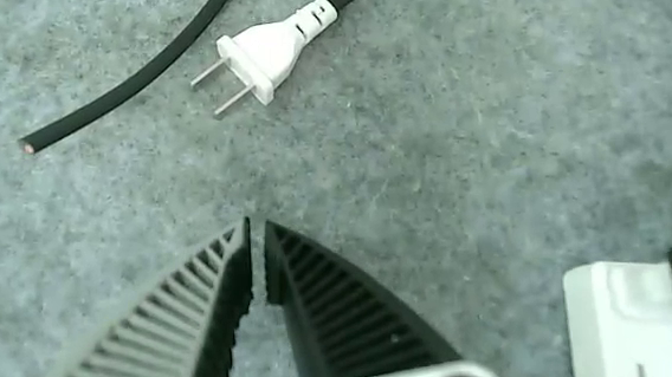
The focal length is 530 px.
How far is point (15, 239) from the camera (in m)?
0.160
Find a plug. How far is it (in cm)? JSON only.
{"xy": [262, 56], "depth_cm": 16.6}
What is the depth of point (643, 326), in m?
0.146
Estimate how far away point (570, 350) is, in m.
0.163
